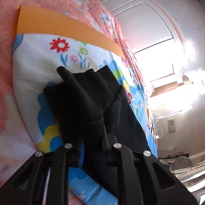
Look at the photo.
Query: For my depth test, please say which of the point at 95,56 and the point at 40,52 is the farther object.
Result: point at 95,56
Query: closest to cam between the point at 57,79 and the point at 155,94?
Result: point at 57,79
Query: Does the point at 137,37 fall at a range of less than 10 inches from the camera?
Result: no
